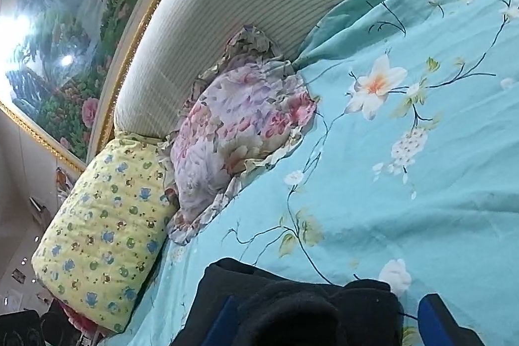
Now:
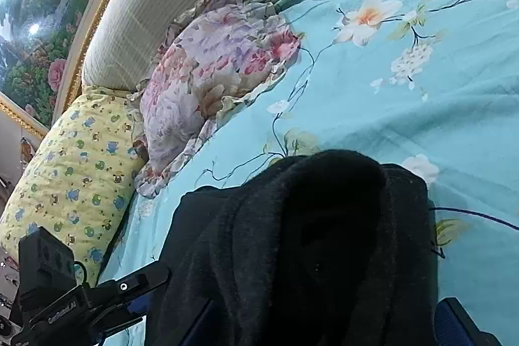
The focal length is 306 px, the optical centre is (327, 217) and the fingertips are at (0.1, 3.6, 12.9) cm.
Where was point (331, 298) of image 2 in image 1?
out of view
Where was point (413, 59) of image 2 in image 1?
[410, 146]
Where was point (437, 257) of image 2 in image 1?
out of view
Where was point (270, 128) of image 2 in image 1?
[286, 202]
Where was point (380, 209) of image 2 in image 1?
[336, 340]
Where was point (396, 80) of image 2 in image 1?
[393, 168]
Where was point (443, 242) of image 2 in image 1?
[406, 345]
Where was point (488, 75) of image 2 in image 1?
[468, 180]
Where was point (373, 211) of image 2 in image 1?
[331, 340]
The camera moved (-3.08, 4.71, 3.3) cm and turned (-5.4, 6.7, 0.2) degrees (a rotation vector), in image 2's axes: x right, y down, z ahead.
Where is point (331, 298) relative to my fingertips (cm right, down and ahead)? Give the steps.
Same point in image 1: out of view, so can't triangulate
Depth: about 10.4 cm
Right of the camera = (x - centre x) * depth / focal length = (331 - 327) * 10.4 / 306 = 0.1 cm
Down from the camera = (y - centre y) * depth / focal length = (298 - 217) * 10.4 / 306 = 2.8 cm
Offset = (right, down, depth) - fingertips = (0.1, 2.8, 10.4) - (0.1, 3.6, 12.9) = (0.0, -0.8, -2.5) cm
Would closing now pinch that exact spot? maybe
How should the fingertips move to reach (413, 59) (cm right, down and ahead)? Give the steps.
Same point in image 1: (410, 146)
Lens distortion: too large to triangulate
Depth: about 23.2 cm
Right of the camera: about 7.4 cm
Down from the camera: about -13.6 cm
Offset = (right, down, depth) - fingertips = (7.4, -13.6, 23.2) - (0.1, 3.6, 12.9) = (7.3, -17.2, 10.3) cm
Would closing now pinch that exact spot? no
